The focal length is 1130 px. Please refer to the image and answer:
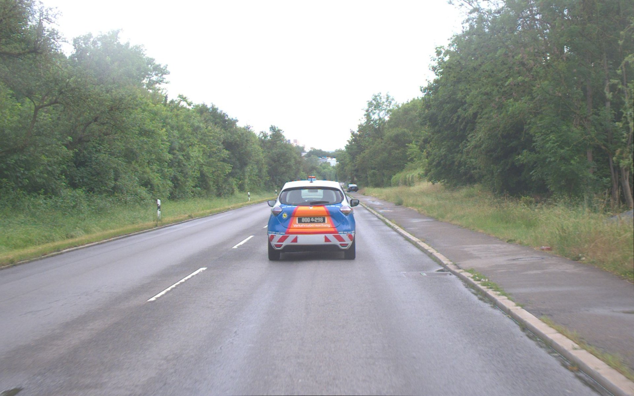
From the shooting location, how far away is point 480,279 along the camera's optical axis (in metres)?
16.4

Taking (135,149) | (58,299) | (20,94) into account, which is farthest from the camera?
(135,149)

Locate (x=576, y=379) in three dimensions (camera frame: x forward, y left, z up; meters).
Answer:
(8.75, -2.02, -1.42)

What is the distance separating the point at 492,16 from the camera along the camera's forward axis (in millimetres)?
41577

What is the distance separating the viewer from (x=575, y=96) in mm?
37266

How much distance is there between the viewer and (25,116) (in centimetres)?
4400

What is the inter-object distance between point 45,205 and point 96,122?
858 cm

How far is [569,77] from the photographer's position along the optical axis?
121 ft

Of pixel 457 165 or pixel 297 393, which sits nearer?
pixel 297 393

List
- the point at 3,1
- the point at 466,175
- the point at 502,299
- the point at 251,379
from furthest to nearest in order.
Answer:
1. the point at 466,175
2. the point at 3,1
3. the point at 502,299
4. the point at 251,379

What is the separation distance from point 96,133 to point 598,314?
39.7 metres

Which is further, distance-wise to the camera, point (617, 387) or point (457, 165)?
point (457, 165)

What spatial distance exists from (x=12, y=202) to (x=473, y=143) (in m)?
30.1

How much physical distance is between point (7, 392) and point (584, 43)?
3034 centimetres

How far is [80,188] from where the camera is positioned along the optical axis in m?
52.2

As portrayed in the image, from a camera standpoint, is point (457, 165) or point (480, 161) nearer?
point (480, 161)

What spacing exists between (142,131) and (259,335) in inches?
1934

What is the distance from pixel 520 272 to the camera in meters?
17.2

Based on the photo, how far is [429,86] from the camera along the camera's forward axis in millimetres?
67781

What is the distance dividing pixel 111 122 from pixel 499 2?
1725 centimetres

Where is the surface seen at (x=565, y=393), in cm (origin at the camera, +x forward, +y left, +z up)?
(799, -177, -140)

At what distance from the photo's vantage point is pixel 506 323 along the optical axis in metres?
12.0

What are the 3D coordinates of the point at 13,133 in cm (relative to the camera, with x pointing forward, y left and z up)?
(4025, 1072, 213)
